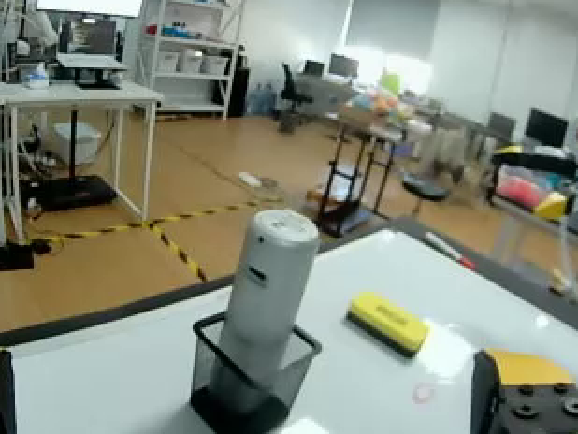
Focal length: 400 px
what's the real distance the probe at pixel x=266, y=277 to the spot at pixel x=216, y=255 184.6 cm
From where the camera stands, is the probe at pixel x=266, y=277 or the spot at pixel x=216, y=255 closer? the probe at pixel x=266, y=277
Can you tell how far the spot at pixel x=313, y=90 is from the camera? 548.3 cm
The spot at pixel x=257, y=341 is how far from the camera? 27.9 cm
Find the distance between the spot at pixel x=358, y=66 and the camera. 527.6 cm
